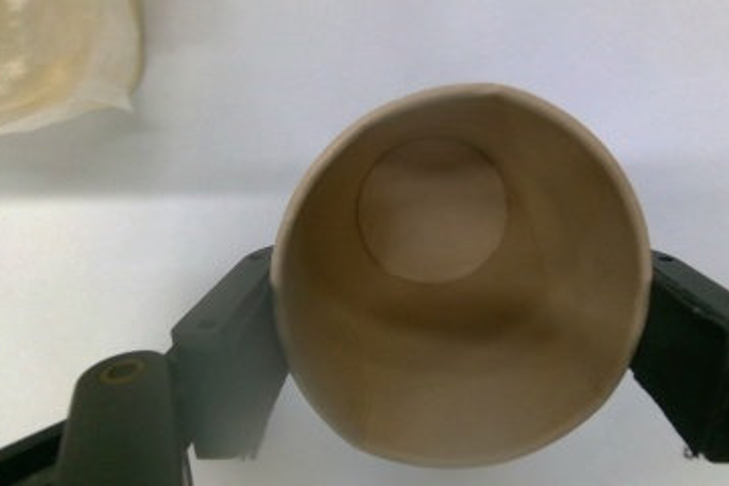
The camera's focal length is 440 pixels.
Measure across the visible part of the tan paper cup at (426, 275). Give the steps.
True span ≈ 6.4 cm
Edges: (272, 275), (649, 275)
Apparent span = 649 - 272 = 377 px
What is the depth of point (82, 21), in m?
0.133
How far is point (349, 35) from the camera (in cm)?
19.0
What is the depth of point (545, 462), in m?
0.244
